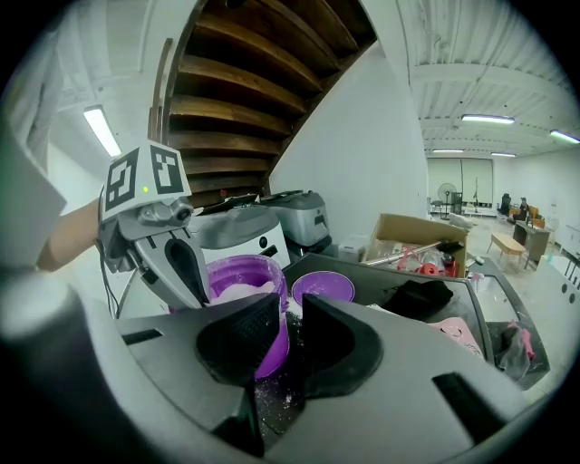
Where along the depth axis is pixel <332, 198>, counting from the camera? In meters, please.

1.38 m

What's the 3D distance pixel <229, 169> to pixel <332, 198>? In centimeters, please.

115 cm

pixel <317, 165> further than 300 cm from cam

no

